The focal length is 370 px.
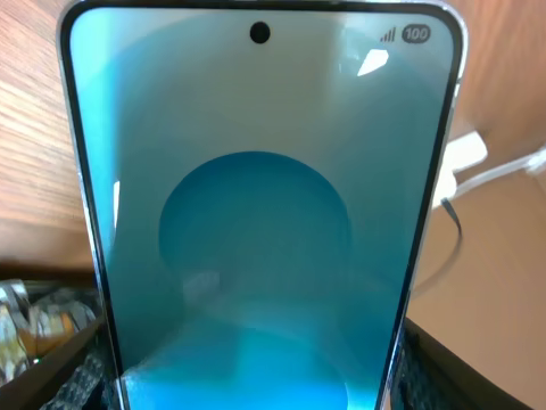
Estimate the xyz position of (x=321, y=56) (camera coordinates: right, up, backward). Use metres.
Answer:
(0.009, 0.026, -0.066)

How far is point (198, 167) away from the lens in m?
0.073

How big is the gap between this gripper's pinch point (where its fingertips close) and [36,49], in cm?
16.5

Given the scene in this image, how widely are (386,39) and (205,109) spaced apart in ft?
0.113

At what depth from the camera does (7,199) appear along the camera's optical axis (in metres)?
0.264

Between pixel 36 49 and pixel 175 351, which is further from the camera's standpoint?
pixel 36 49

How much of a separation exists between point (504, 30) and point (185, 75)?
32.1 cm

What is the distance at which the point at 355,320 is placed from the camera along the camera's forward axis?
86mm

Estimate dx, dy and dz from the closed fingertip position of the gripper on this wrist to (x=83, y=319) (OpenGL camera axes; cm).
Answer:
(-24.0, -11.4, -36.9)

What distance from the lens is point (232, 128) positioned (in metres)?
0.070

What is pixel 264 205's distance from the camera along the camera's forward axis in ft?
0.250

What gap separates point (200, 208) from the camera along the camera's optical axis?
0.076 m

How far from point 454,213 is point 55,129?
851 millimetres

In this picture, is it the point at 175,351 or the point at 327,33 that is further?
the point at 175,351

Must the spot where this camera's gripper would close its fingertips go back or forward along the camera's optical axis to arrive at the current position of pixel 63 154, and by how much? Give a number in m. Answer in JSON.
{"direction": "forward", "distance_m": 0.144}

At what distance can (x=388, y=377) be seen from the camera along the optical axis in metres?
0.094

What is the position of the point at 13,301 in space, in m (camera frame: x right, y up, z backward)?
(-0.285, -0.105, -0.388)

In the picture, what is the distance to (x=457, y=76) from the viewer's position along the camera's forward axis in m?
0.067

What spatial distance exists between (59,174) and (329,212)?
0.814ft

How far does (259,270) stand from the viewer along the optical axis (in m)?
0.081

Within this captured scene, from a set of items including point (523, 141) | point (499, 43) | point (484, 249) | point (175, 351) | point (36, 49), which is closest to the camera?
point (175, 351)

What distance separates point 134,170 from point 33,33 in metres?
0.136

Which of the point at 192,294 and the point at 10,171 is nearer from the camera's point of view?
the point at 192,294

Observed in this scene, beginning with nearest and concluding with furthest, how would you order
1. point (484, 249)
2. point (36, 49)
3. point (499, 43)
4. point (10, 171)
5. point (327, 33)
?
point (327, 33)
point (36, 49)
point (10, 171)
point (499, 43)
point (484, 249)

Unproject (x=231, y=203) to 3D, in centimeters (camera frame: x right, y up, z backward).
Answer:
(-0.9, 0.0, -7.6)

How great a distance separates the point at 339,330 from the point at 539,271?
0.895 m

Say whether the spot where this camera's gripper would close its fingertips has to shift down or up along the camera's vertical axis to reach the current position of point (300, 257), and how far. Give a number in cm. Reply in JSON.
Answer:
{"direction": "up", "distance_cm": 2.2}
